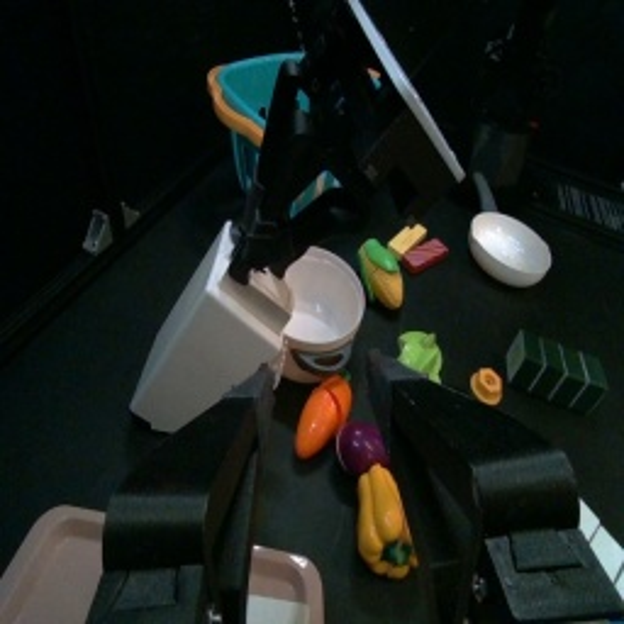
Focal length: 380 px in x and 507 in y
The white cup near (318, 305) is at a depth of forty centimetres.
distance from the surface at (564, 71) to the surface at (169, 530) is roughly eighty-two centimetres
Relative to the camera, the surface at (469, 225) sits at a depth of fifty-seven centimetres.
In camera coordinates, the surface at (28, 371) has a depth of thirty-four centimetres.
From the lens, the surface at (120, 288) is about forty-one centimetres away.
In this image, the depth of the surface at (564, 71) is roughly sixty-six centimetres.
